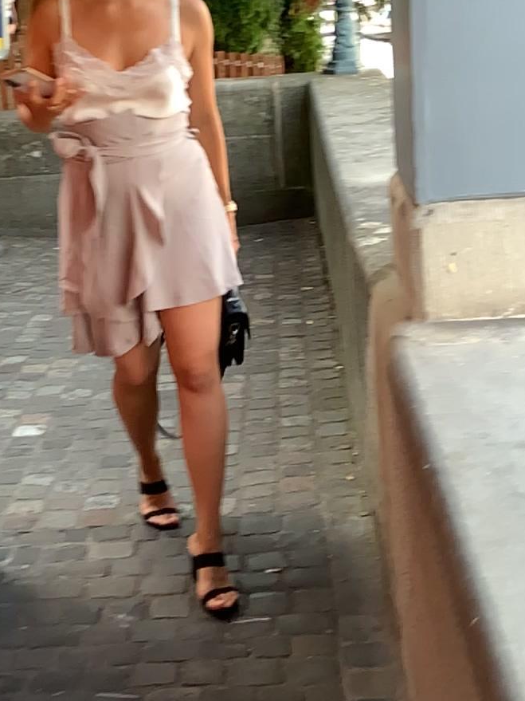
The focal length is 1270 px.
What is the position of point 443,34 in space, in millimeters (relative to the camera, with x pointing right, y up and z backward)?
(323, 565, -2279)

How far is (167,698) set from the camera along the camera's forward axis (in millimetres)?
2518

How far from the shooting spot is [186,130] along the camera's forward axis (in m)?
2.79

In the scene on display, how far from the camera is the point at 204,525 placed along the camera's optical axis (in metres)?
2.78

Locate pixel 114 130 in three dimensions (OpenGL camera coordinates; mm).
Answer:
(-318, 474, -2710)

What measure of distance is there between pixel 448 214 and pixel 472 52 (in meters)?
0.29

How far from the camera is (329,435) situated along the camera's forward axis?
3.83 m

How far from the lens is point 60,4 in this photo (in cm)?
267

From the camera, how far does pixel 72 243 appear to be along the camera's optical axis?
2.82 metres

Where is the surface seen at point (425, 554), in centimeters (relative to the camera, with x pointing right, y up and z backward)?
(21, -27, -174)

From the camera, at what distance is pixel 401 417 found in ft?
6.84

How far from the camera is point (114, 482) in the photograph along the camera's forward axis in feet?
11.7

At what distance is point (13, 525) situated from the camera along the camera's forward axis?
3311mm
